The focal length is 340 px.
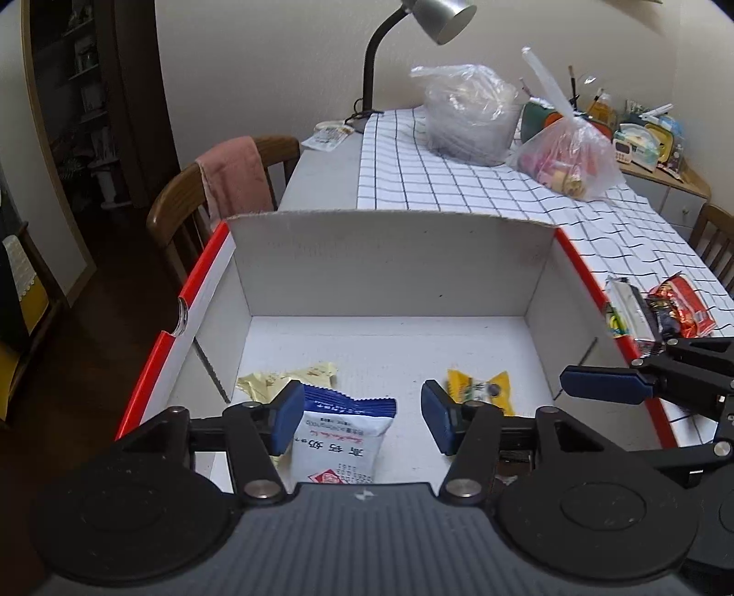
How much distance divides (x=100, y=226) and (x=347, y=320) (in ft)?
8.75

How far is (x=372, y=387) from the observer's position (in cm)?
26.9

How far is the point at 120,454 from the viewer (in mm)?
61

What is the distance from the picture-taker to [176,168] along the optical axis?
7.818 ft

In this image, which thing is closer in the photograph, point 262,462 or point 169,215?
point 262,462

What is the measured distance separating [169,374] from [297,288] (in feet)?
0.50

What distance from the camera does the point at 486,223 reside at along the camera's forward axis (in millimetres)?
254

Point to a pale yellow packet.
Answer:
(287,378)

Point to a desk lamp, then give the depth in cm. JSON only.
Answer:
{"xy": [441, 17], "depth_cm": 50.7}

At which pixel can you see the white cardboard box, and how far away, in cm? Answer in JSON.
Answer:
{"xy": [390, 256], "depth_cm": 27.8}

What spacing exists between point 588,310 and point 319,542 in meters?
0.23

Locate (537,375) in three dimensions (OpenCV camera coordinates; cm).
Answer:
(15.4, 6.2, 27.1)

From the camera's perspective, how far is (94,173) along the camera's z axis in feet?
6.79

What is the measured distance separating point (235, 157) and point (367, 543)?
72.9 centimetres

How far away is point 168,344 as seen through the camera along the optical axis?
0.17m

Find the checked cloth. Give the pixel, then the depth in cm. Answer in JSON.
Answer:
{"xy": [458, 179], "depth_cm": 56.5}

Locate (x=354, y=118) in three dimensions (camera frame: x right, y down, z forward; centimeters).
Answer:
(-2.2, -47.6, 78.0)

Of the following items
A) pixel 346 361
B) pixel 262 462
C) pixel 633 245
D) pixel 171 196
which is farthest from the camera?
pixel 171 196

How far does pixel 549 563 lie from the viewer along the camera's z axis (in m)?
0.04

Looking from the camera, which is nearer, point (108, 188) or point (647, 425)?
point (647, 425)

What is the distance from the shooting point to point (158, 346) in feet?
0.52

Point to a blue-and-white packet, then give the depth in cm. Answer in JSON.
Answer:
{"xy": [341, 435], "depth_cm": 19.2}
